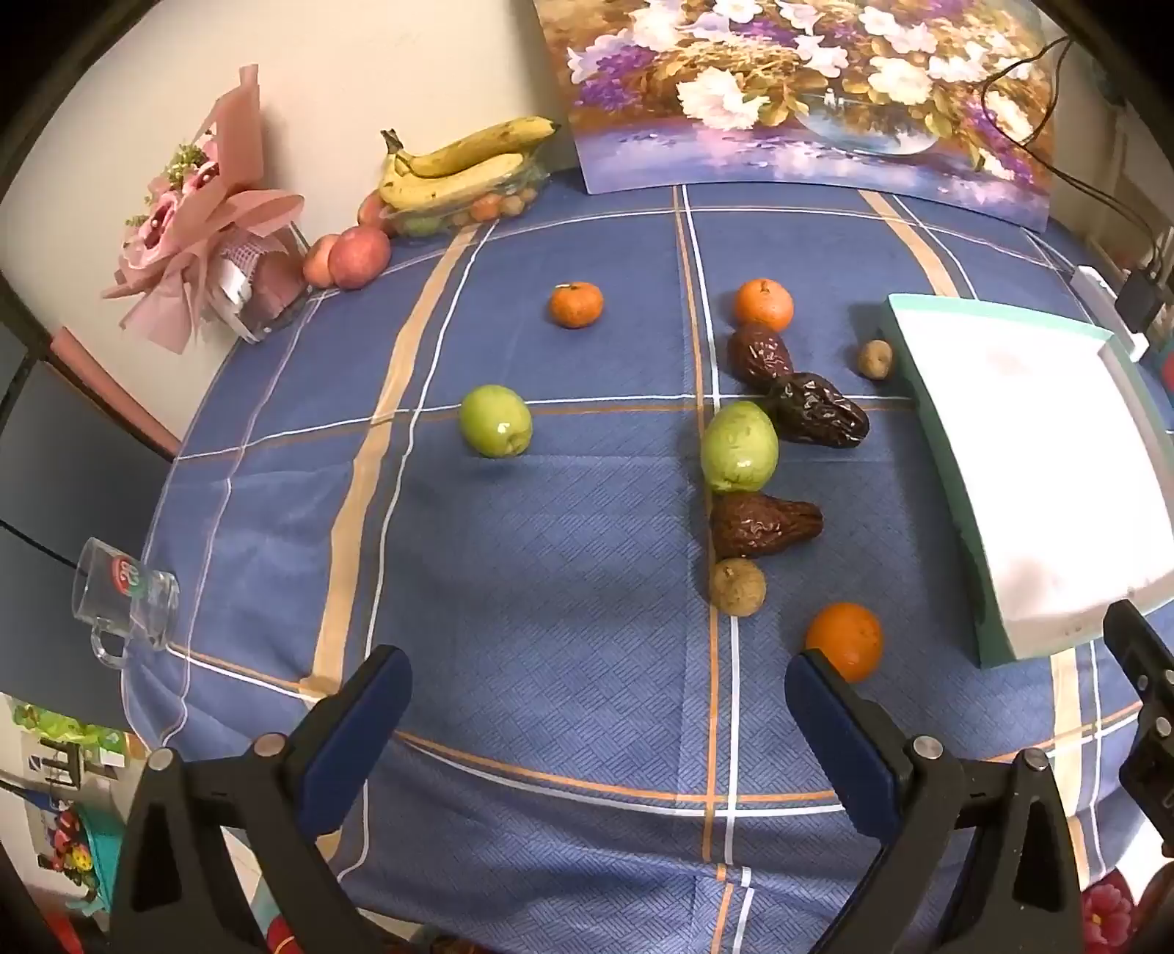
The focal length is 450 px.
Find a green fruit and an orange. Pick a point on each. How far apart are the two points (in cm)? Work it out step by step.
Green fruit: at (495, 419), depth ≈ 23.8 cm
Orange: at (845, 630), depth ≈ 15.9 cm
Offset in the image plane ≈ 18.5 cm
Depth offset = 23.8 - 15.9 = 7.9 cm
Straight-line distance = √(offset in the image plane² + depth offset²) = √(18.5² + 7.9²) = 20.1 cm
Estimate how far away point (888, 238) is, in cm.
27.4
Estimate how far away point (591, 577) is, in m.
0.220
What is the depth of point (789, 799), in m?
0.154
